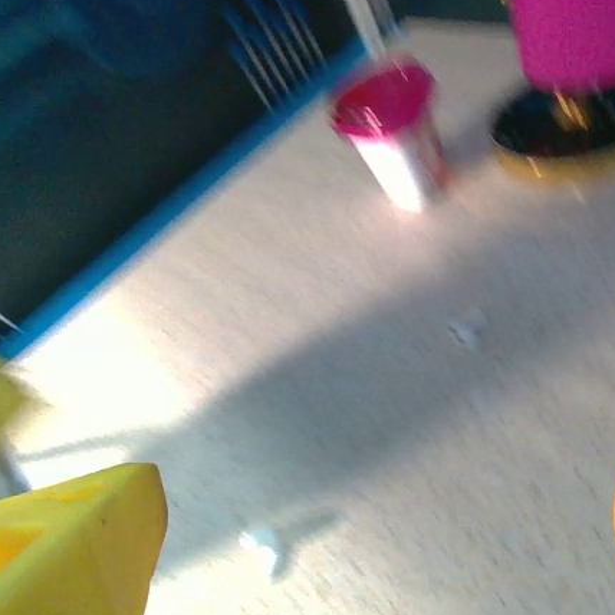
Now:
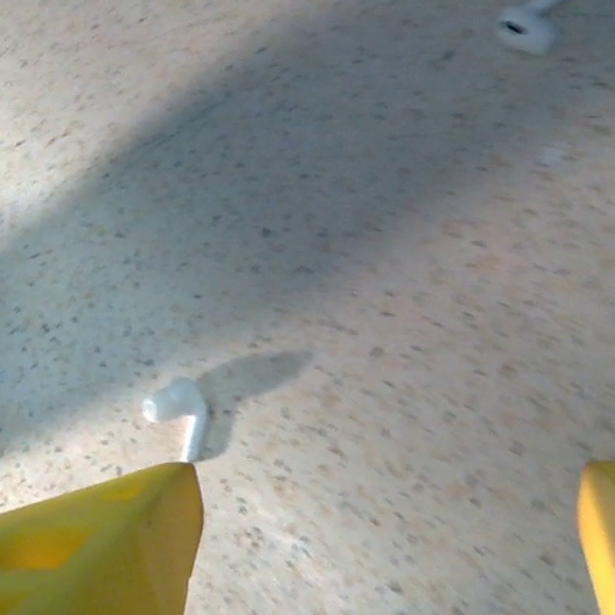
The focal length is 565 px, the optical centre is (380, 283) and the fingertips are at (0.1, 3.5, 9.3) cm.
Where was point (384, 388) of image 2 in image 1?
[386, 530]
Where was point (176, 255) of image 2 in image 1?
[263, 454]
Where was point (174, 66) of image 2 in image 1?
[267, 343]
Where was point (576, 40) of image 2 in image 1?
[487, 337]
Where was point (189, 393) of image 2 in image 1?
[268, 539]
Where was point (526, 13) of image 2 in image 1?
[458, 323]
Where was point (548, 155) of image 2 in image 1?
[475, 400]
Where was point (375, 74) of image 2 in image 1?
[384, 352]
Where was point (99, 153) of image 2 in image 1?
[218, 393]
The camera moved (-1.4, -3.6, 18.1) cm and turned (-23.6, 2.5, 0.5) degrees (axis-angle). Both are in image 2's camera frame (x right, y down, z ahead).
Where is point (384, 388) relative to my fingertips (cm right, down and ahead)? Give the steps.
Same point in image 1: (386, 530)
Lens distortion: small
Corrected for the turn = (386, 530) rotated by (23.6, -2.5, -0.5) degrees = (363, 283)
Disparity in y = 283 - 388 = -105 px
Pixels from centre = 283 - 283 = 0 px
Depth = (focal length * move down - pixels from centre * move ahead) / disparity = (565 * (-3.6) - 0 * 18.1) / (-105) = (-2034 - 0) / (-105) = -2034 / (-105) = 19.4 cm
Right of the camera = (x - centre x) * depth / focal length = (384 - 380) * 19.4 / 565 = 0.1 cm
Down from the camera = (y - centre y) * depth / focal length = (388 - 283) * 19.4 / 565 = 3.6 cm
From the fingertips = (right, down, depth) - fingertips = (0.1, 3.6, 19.4) - (0.1, 3.5, 9.3) = (0.0, 0.1, 10.1) cm
Between the fingers? no
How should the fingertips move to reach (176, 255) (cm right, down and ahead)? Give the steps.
Same point in image 1: (263, 454)
Lens distortion: small
Corrected for the turn = (263, 454) rotated by (23.6, -2.5, -0.5) degrees = (242, 218)
Disparity in x = 242 - 176 = 66 px
Pixels from centre = 242 - 380 = -138 px
Depth = (focal length * move right - pixels from centre * move ahead) / disparity = (565 * (-1.4) - (-138) * 18.1) / 66 = (-791 - (-2497.8)) / 66 = 1706.8 / 66 = 25.9 cm
Right of the camera = (x - centre x) * depth / focal length = (176 - 380) * 25.9 / 565 = -9.4 cm
Down from the camera = (y - centre y) * depth / focal length = (255 - 283) * 25.9 / 565 = -1.3 cm
From the fingertips = (right, down, depth) - fingertips = (-9.4, -1.3, 25.9) - (0.1, 3.5, 9.3) = (-9.5, -4.8, 16.6) cm
Between the fingers? no
